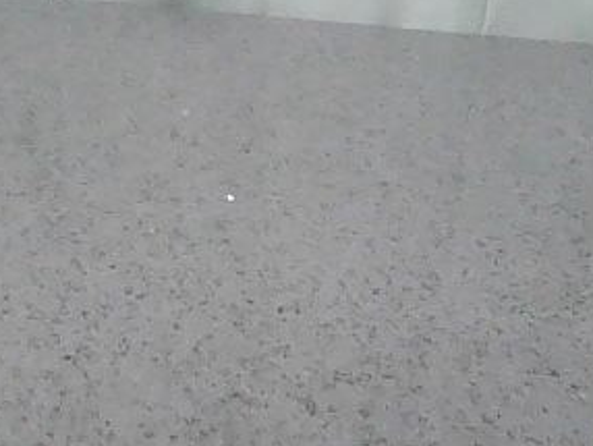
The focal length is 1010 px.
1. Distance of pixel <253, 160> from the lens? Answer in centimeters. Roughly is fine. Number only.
55
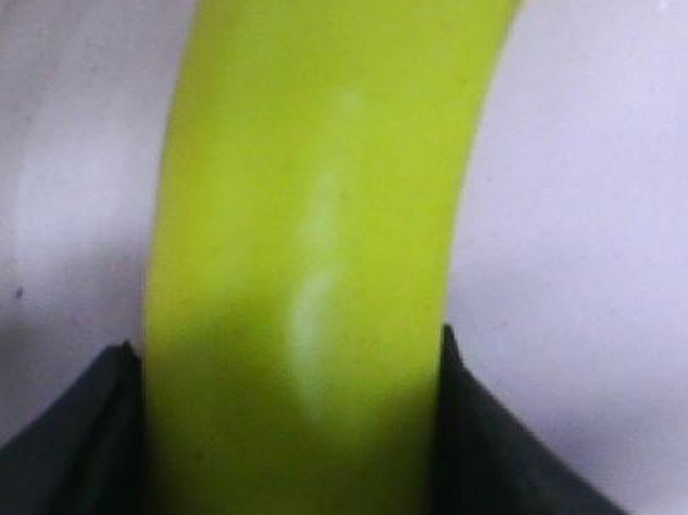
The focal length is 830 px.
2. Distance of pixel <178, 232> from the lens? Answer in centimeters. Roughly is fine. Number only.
10
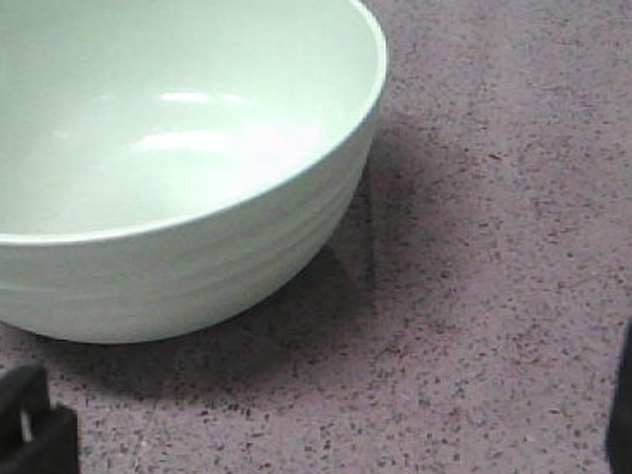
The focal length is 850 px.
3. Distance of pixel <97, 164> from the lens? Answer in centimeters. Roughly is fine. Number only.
40
